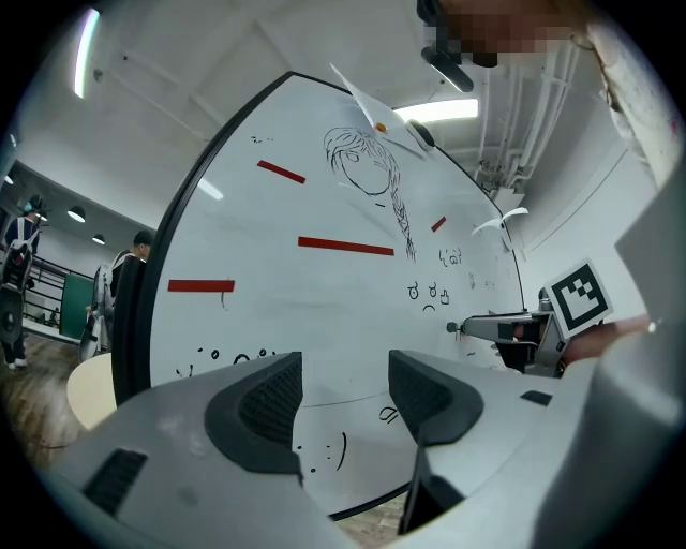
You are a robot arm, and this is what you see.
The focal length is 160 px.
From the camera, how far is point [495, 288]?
378 mm
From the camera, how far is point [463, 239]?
335 mm
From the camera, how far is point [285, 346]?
136 mm
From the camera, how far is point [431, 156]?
400 mm
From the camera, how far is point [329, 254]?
177 mm
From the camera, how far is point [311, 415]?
127 mm
